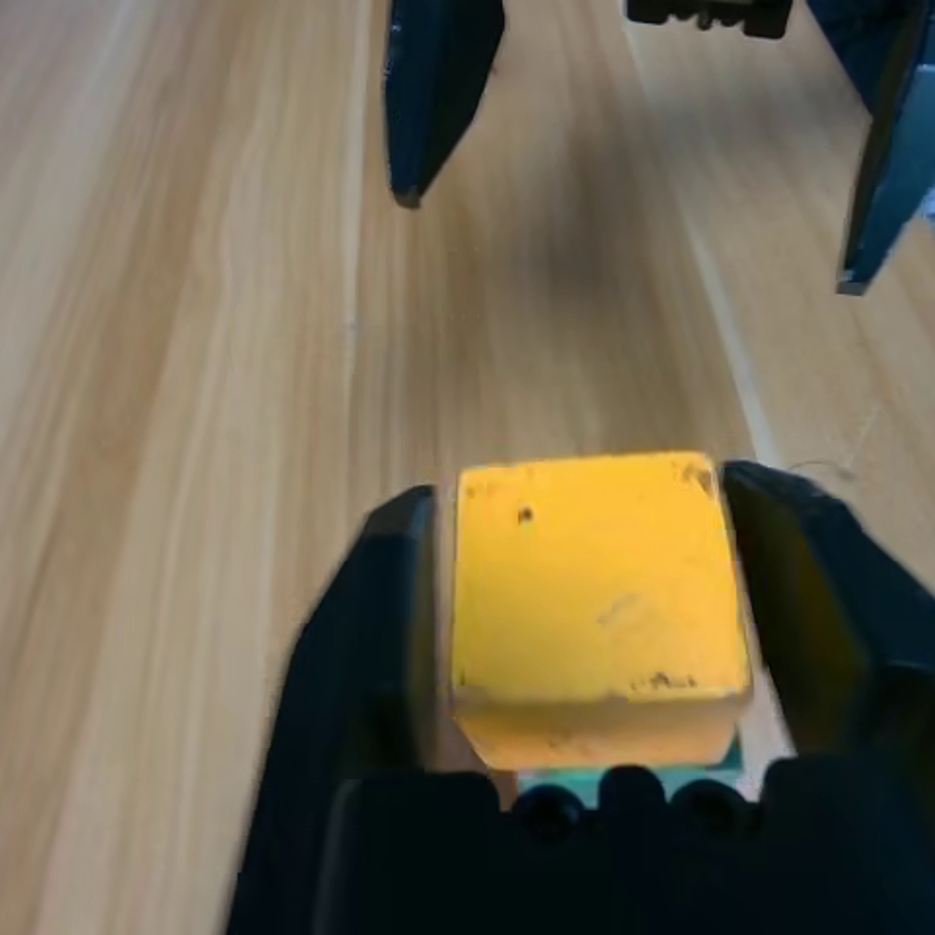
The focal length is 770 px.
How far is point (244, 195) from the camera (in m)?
0.37
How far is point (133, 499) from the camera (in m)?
0.28
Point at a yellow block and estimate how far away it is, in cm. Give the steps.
Location: (597, 622)
Edges: (455, 622), (739, 605)
Size in the image = √((739 - 455)² + (622 - 605)²) = 285 px
Physical size ≈ 4.1 cm
Depth = focal length × physical size / size in the image = 770 × 4.1 / 285 = 11.1 cm
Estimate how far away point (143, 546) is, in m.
0.27
